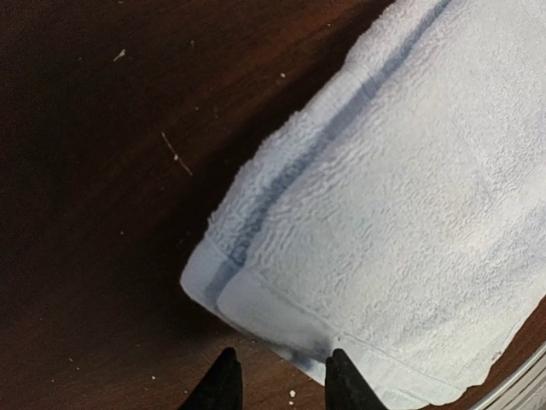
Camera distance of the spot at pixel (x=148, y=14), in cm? About 8.1 centimeters.
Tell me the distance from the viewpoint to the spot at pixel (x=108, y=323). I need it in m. Its depth is about 0.102 meters.
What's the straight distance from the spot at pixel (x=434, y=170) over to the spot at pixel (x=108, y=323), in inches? Approximately 5.8 inches.
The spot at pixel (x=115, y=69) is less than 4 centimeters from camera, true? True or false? false
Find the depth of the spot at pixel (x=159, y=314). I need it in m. Depth: 0.104 meters.
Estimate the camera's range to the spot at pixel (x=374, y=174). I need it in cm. The spot at pixel (x=374, y=174) sits about 9.6 centimeters away.
